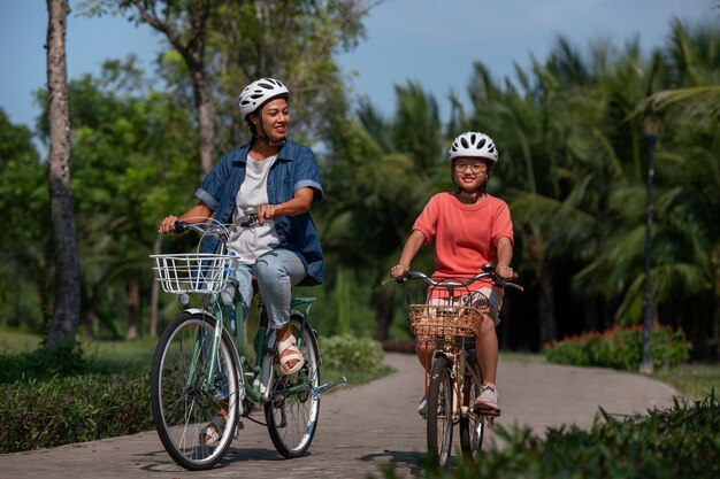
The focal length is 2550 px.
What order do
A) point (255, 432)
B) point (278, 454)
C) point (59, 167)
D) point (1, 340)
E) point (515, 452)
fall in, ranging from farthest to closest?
point (1, 340) → point (59, 167) → point (255, 432) → point (278, 454) → point (515, 452)

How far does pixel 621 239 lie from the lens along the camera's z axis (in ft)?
191

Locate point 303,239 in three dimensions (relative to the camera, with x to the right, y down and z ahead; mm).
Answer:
(-325, 0, 14547)

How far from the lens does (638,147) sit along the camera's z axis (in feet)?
214

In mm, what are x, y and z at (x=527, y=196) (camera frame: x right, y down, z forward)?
(4508, -1146, 68687)

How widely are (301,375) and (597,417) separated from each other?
5102 millimetres

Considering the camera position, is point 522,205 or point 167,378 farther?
point 522,205

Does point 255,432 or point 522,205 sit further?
point 522,205

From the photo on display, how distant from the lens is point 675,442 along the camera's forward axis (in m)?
9.79

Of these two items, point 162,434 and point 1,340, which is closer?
point 162,434

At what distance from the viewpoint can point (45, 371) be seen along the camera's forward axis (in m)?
25.7

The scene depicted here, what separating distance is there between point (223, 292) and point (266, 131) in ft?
4.10

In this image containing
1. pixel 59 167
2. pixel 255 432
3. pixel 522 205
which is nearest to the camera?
pixel 255 432

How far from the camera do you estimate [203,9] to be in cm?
3887

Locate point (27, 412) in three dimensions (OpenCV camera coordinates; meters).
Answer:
(-2.15, 1.12, 16.47)

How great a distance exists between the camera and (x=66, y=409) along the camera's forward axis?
17234 millimetres

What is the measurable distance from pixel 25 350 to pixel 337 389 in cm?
385

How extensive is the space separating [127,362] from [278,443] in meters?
17.7

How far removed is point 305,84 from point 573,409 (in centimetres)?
3949

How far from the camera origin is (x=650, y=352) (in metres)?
49.7

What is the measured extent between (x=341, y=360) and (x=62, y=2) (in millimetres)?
13402

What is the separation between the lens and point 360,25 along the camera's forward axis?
5406cm

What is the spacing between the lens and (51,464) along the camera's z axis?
14.2 m
